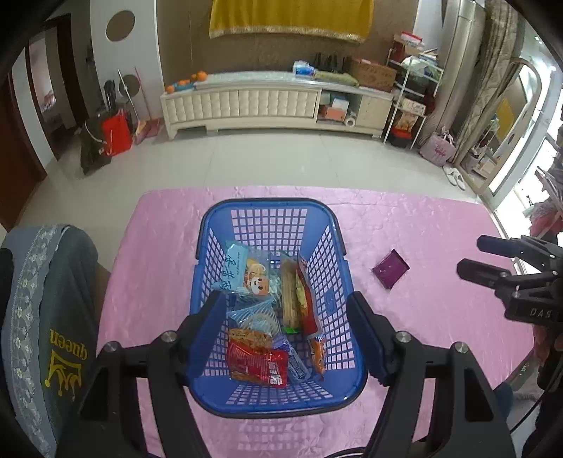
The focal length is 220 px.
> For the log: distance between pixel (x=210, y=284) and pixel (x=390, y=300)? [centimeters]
Just about 30.5 centimeters.
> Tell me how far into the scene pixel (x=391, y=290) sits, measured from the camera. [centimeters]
Estimated at 35.9 centimeters.
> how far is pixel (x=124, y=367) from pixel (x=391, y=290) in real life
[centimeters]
About 40.4 centimeters.
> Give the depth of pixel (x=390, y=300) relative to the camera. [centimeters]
Estimated at 34.8 centimeters.
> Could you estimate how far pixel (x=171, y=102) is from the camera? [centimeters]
It's about 114.9 centimeters away.
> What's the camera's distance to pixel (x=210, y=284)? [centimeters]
It's 25.7 centimeters away.
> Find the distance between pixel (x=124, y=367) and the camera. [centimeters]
About 5.4 centimeters from the camera.
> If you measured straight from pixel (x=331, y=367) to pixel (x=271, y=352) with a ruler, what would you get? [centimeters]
roughly 8.0 centimeters
